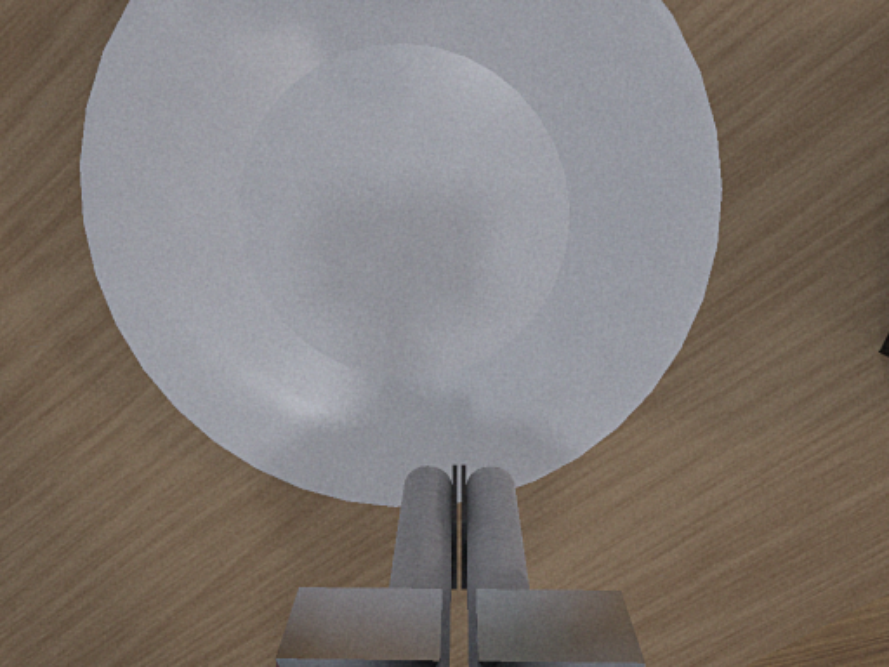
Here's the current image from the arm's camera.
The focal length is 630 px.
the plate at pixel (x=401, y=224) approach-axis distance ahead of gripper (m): 0.098
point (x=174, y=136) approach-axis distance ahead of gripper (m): 0.090
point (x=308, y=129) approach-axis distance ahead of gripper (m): 0.098
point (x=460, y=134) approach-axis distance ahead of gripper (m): 0.098
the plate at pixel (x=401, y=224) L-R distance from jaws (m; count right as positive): -0.018
